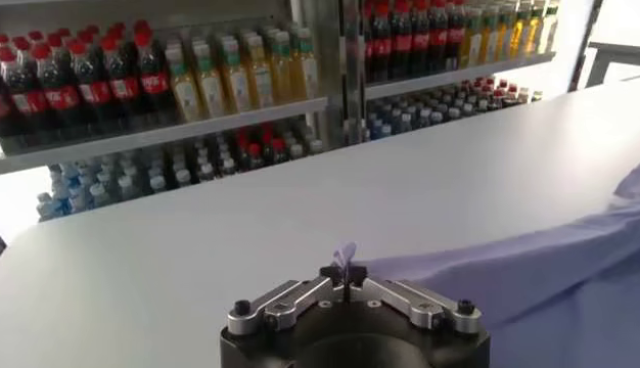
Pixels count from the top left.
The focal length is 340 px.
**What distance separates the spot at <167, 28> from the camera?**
approximately 1100 millimetres

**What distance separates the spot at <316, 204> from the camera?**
approximately 430 millimetres

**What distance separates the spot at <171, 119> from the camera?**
approximately 938 millimetres

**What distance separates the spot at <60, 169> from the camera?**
approximately 1088 millimetres

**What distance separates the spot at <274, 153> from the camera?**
approximately 1073 millimetres

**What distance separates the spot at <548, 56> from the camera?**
approximately 1298 millimetres

